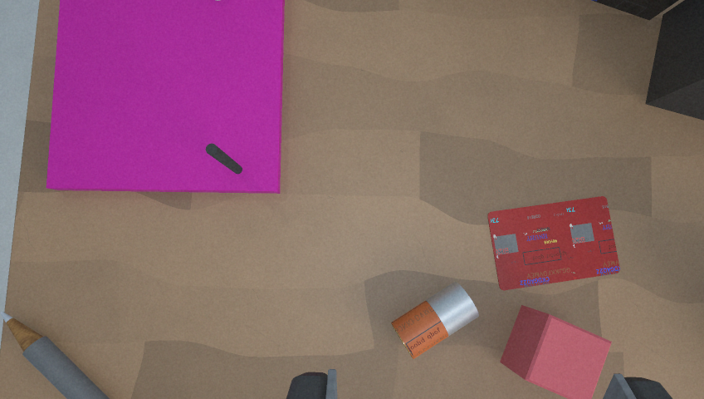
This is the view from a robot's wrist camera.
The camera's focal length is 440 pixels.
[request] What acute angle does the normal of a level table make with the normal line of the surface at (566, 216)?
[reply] Roughly 0 deg.
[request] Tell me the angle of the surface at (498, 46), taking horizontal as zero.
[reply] Roughly 0 deg.
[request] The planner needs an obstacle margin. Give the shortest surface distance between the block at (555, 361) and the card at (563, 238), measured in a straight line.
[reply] Roughly 1.1 cm.
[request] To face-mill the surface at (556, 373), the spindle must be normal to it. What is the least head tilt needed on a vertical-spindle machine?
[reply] Roughly 0 deg.
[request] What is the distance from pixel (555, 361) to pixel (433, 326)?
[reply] Roughly 7.2 cm.
